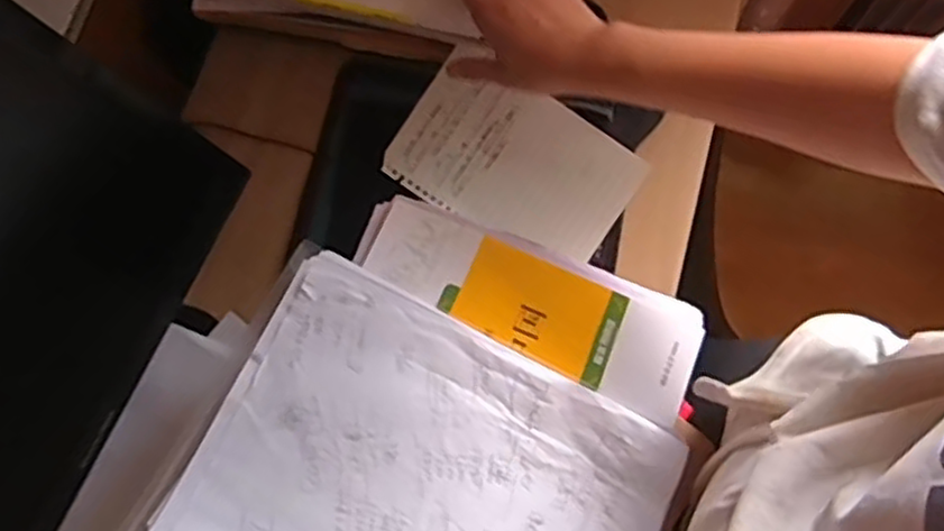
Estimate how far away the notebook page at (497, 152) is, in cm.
68.3
